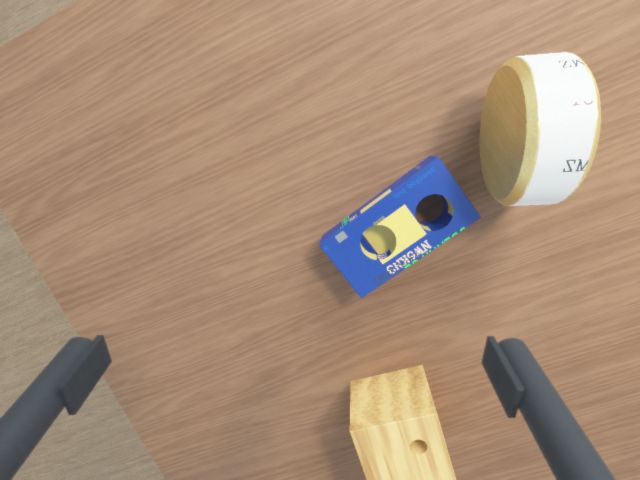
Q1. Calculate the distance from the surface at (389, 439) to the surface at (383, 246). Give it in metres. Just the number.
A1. 0.13

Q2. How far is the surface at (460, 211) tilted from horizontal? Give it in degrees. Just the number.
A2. 0

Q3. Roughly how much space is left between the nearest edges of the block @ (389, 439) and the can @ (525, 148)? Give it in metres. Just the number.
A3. 0.14

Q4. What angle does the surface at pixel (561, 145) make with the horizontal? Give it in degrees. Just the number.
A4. 8

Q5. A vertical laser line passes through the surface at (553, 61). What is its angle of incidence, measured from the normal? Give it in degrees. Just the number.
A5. 58

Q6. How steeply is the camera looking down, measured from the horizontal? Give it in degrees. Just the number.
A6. 75

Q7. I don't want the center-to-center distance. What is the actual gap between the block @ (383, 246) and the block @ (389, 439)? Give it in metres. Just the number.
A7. 0.08

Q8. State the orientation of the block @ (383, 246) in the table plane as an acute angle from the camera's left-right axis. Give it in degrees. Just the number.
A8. 38

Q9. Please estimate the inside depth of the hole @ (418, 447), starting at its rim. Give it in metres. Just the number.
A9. 0.01

